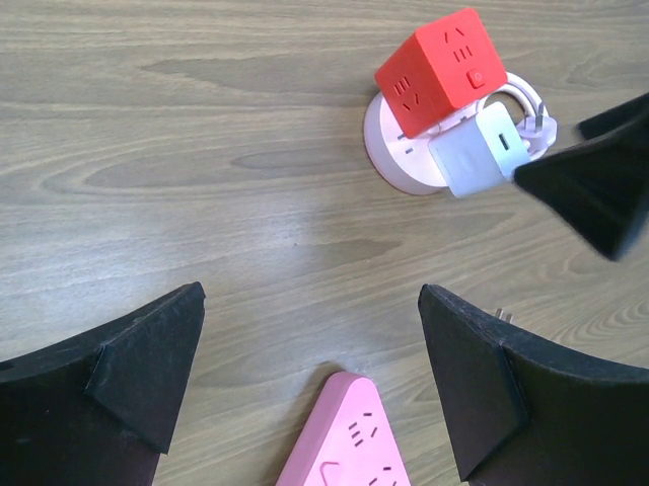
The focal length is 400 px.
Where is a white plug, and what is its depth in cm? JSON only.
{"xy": [477, 152], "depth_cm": 28.1}
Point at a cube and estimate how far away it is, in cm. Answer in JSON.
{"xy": [441, 72], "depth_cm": 25.8}
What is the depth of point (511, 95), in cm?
40.1
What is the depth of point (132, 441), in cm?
9.8
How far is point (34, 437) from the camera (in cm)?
6.6
